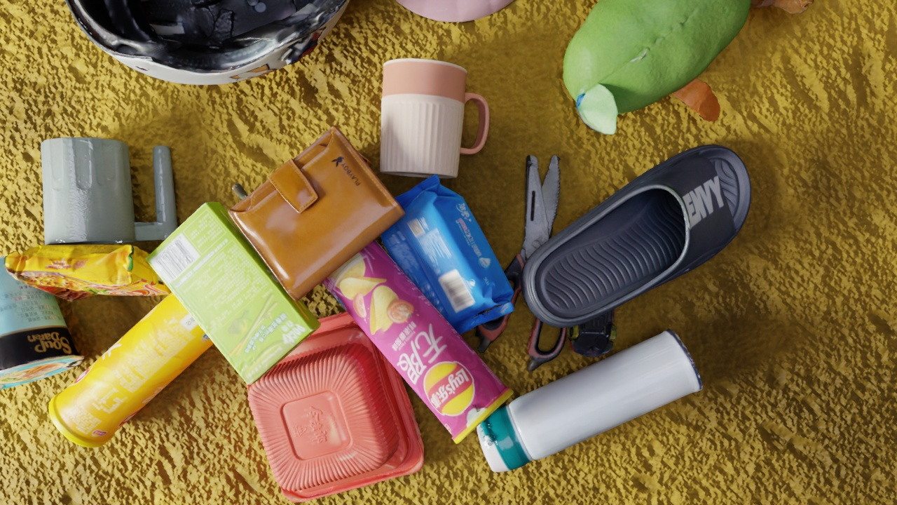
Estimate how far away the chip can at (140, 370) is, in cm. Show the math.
Opposite edges: (62, 434), (193, 317)
Real size parallel to the image plane ≈ 18.1 cm
Size in pixels = √((193 - 62)² + (434 - 317)²) = 176 px
Focal length ≈ 640 px
Distance = focal length · real size / size in pixels = 640 · 18.1 / 176 = 65.8 cm
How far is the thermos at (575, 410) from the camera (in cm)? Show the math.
Opposite edges: (480, 447), (690, 355)
Real size parallel to the image plane ≈ 23.2 cm
Size in pixels = √((690 - 480)² + (447 - 355)²) = 229 px
Distance = focal length · real size / size in pixels = 640 · 23.2 / 229 = 64.8 cm
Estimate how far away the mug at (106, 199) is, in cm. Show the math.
Opposite edges: (42, 188), (174, 188)
Real size parallel to the image plane ≈ 13.7 cm
Size in pixels = 174 - 42 = 132 px
Distance = focal length · real size / size in pixels = 640 · 13.7 / 132 = 66.4 cm
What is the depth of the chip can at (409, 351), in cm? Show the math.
Opposite edges: (342, 264), (483, 421)
Real size parallel to the image plane ≈ 20.2 cm
Size in pixels = √((483 - 342)² + (421 - 264)²) = 211 px
Distance = focal length · real size / size in pixels = 640 · 20.2 / 211 = 61.3 cm
